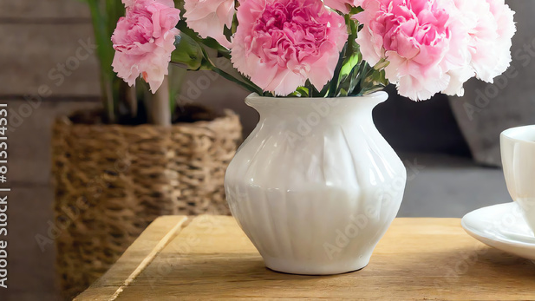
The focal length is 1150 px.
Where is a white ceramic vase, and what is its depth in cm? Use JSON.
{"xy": [315, 184], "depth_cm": 70.5}
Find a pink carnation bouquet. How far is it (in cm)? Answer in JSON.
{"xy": [313, 4], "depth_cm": 66.8}
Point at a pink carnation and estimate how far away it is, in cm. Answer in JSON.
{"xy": [413, 37], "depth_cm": 65.4}
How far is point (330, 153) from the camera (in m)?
0.717
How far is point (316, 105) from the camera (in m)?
0.718
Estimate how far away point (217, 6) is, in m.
0.677
